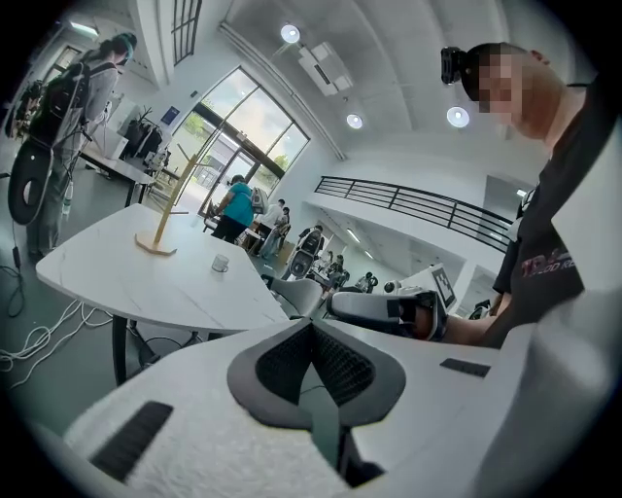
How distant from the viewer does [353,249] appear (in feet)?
19.840

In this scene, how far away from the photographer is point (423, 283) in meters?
0.163

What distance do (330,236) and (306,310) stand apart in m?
5.255

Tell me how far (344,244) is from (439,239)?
3838 mm

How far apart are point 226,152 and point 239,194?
9.635 ft

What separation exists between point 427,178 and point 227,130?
5602 millimetres

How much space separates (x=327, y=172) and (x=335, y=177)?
63.7 centimetres

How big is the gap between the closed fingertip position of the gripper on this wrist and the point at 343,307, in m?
0.040

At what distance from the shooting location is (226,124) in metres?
3.074

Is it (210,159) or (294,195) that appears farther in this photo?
(294,195)

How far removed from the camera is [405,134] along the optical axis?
354.8cm

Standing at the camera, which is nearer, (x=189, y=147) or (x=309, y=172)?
(x=189, y=147)

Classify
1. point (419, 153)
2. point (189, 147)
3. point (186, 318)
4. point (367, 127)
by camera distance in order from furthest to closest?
point (367, 127) > point (419, 153) > point (189, 147) > point (186, 318)

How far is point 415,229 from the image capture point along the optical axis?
297.3cm

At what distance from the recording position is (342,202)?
4483 millimetres

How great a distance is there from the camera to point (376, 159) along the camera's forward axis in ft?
13.757

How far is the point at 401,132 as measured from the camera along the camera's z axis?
11.490 feet

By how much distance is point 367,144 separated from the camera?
4.571 m

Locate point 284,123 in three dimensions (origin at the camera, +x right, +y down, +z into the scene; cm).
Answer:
(-87.9, -409.1, 397.2)

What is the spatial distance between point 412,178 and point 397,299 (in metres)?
4.549

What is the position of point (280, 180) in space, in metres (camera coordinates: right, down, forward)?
(-1.031, -2.241, 4.664)

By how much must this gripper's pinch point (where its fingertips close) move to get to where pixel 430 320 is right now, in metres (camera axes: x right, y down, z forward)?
(0.134, 0.035, 0.026)

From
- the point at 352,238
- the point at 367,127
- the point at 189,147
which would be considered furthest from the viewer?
the point at 352,238

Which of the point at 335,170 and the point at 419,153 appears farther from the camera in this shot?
the point at 335,170

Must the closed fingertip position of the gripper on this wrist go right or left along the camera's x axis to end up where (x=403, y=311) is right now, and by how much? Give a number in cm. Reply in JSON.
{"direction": "right", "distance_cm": 10.0}

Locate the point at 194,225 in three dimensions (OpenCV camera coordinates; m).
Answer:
(-2.722, -0.504, 2.907)

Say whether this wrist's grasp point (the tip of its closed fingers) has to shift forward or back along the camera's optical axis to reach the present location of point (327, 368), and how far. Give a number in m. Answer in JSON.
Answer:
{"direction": "back", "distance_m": 0.029}
